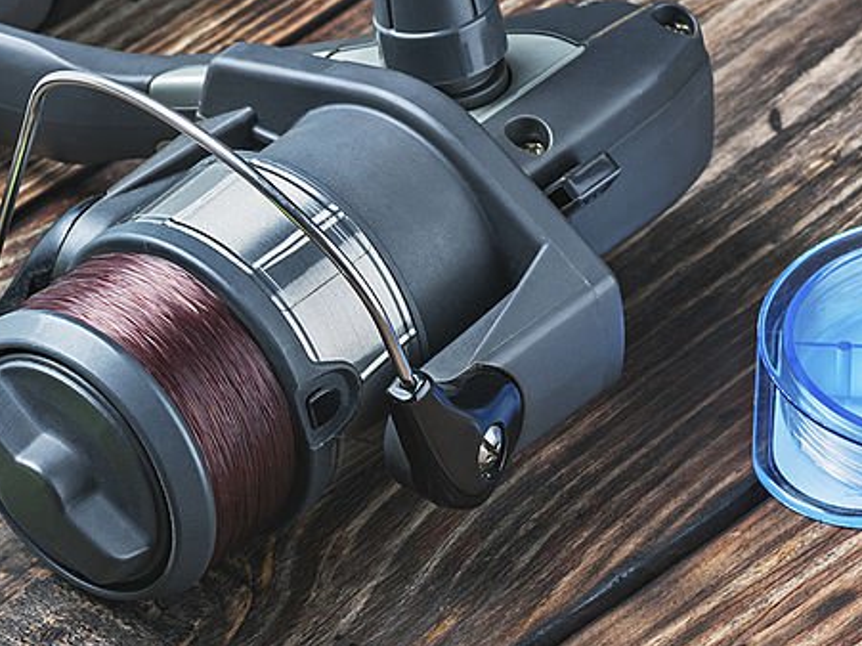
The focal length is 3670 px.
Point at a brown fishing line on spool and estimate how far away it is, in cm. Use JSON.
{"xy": [193, 379], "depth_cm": 56.8}
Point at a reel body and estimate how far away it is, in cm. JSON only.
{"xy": [323, 291], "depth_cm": 57.9}
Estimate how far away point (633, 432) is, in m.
0.618
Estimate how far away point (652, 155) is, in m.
0.616
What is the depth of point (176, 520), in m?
0.575
